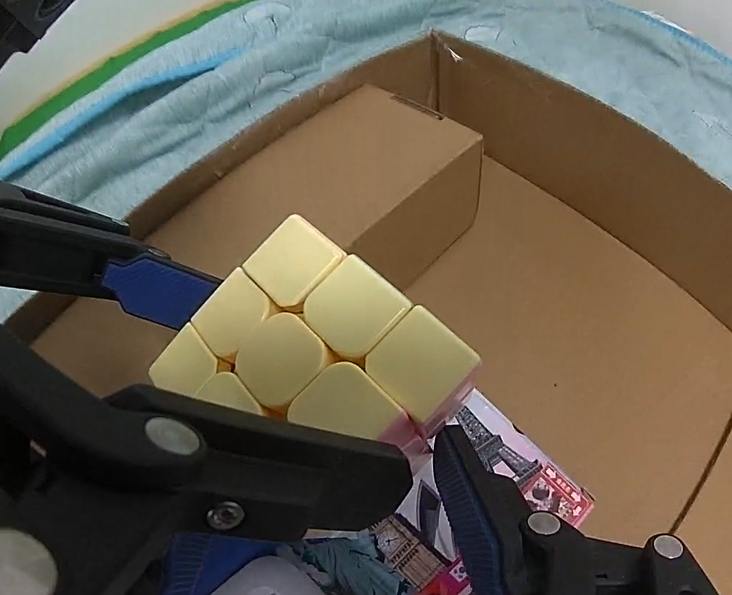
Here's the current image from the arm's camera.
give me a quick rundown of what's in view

A puzzle cube with a pale yellow face is by the black and blue gripper fingers, above a cardboard box. Inside the box there's a printed item with an Eiffel Tower picture, plus some partly hidden things at the bottom of the view. A light blue fabric lies around the outside of the box.

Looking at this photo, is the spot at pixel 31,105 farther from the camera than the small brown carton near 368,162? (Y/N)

Y.

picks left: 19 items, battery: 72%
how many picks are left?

There are 19 items left to pick.

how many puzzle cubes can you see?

I can see one puzzle cube.

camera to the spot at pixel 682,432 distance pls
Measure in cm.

16.5

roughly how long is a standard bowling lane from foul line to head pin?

About 18 m (60 ft)

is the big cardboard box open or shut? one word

Open

